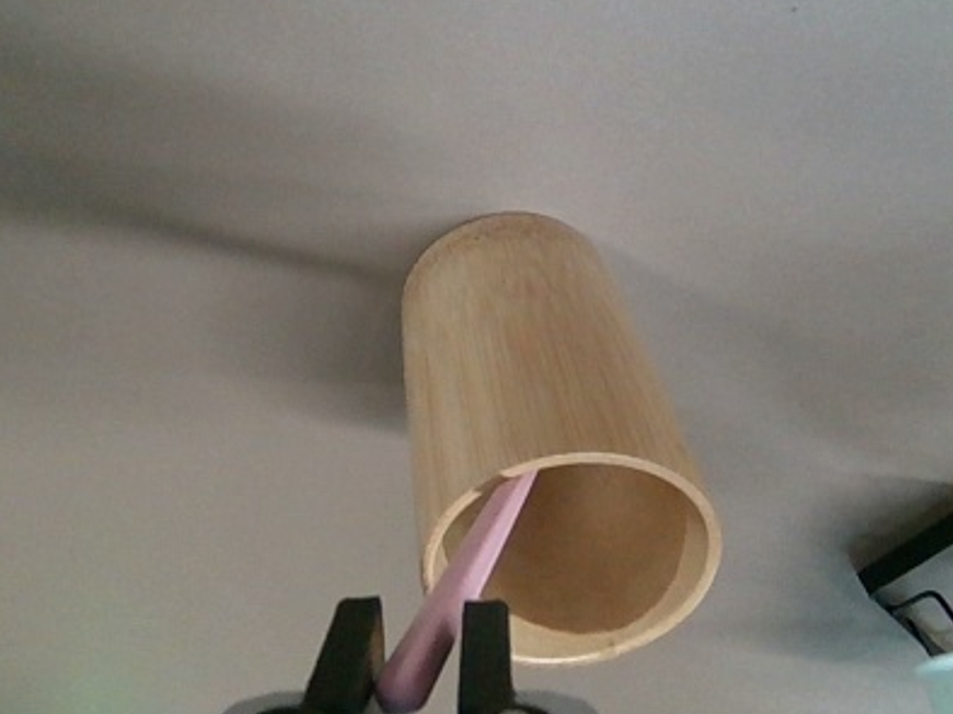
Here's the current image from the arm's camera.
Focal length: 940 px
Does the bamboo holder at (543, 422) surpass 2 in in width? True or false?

True.

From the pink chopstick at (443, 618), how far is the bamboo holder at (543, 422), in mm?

Just about 79 mm.

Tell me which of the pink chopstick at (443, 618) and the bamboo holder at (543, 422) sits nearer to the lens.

The pink chopstick is closest.

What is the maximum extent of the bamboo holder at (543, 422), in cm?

It's about 14.5 cm long.

